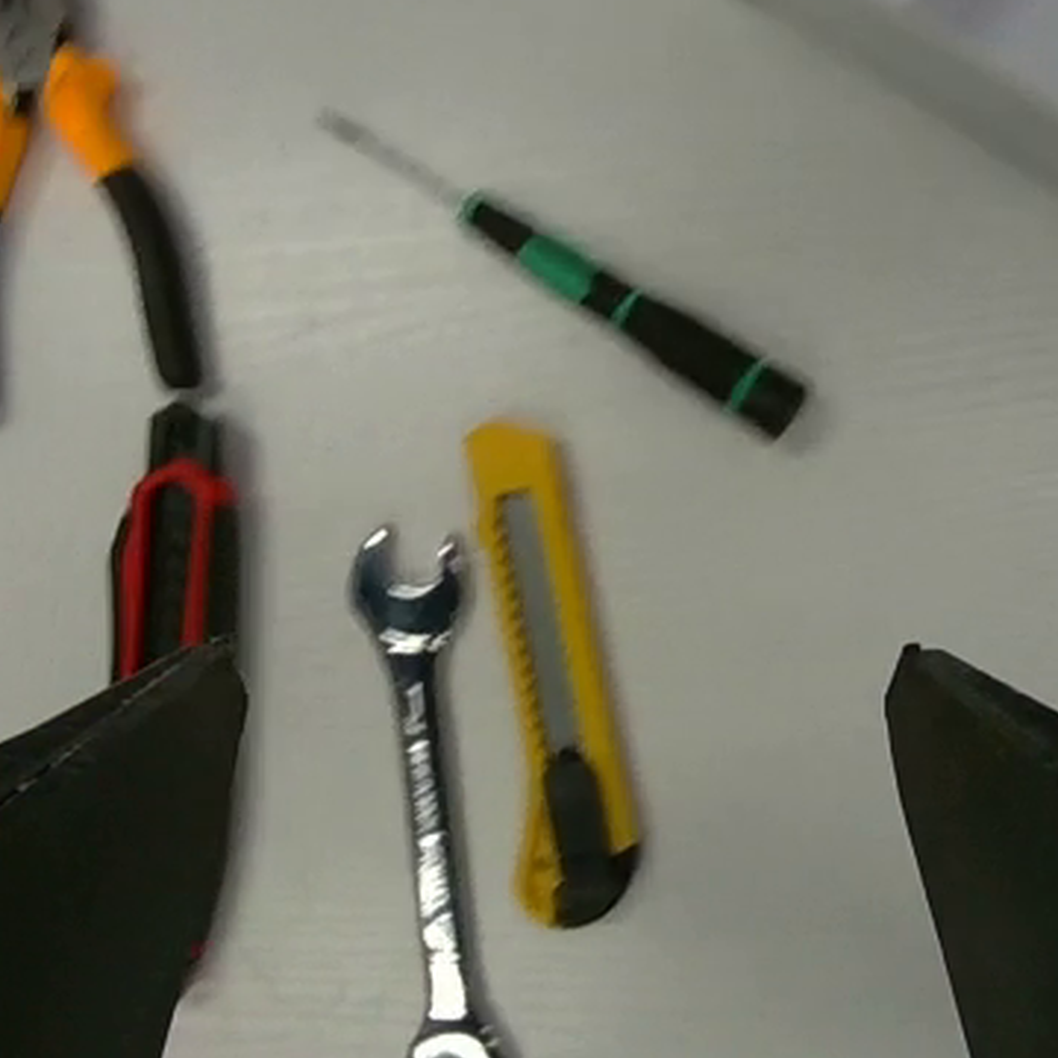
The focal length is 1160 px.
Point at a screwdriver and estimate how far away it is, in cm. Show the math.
Pixel: (615, 312)
Opposite edges: (328, 111), (794, 414)
Apparent size = √((794 − 328)² + (414 − 111)²) = 556 px
Real size ≈ 14.5 cm
Distance from the camera = focal length × real size / apparent size = 1160 × 14.5 / 556 = 30.3 cm
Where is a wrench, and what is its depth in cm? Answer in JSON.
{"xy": [427, 812], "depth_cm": 30.0}
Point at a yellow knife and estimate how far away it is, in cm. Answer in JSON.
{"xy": [551, 665], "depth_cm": 29.0}
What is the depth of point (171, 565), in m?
0.299
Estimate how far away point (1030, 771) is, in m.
0.100
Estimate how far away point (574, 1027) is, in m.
0.296
